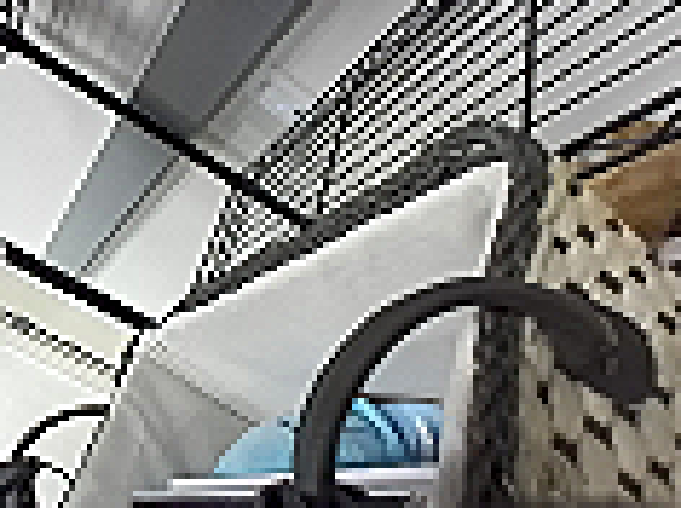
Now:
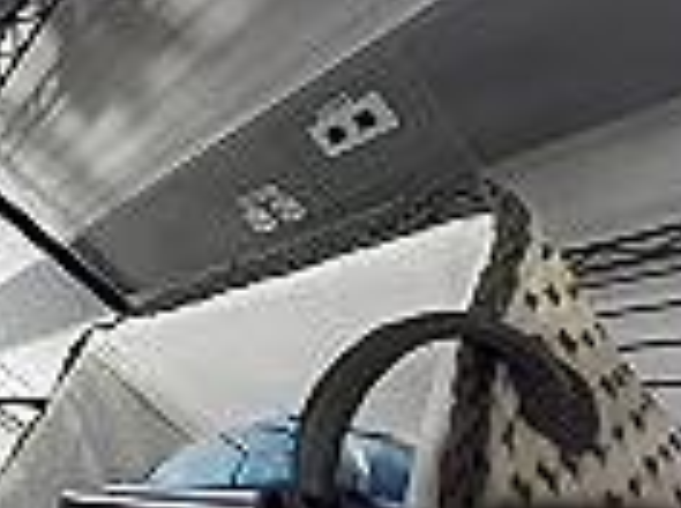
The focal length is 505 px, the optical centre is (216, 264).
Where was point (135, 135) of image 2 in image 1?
out of view
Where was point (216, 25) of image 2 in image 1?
out of view
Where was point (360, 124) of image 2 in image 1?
out of view
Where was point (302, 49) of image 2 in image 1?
out of view
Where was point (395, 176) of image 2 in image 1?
out of view
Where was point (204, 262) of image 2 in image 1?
[242, 61]
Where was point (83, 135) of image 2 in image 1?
out of view
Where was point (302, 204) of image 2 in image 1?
out of view
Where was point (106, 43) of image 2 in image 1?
out of view
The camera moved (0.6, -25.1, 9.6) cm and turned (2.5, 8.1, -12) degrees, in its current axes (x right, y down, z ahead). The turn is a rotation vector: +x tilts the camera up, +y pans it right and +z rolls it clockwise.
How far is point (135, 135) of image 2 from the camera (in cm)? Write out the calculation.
In image 1: out of view, so can't triangulate
Depth ≈ 57.8 cm
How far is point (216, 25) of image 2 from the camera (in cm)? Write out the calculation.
In image 1: out of view, so can't triangulate
Depth ≈ 43.4 cm
